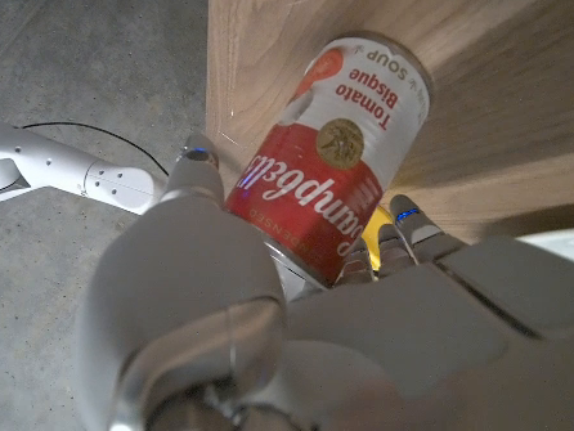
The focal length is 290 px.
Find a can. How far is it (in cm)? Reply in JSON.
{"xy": [322, 167], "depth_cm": 11.5}
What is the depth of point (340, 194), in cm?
11.4
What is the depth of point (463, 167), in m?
0.17
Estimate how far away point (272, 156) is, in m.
0.12
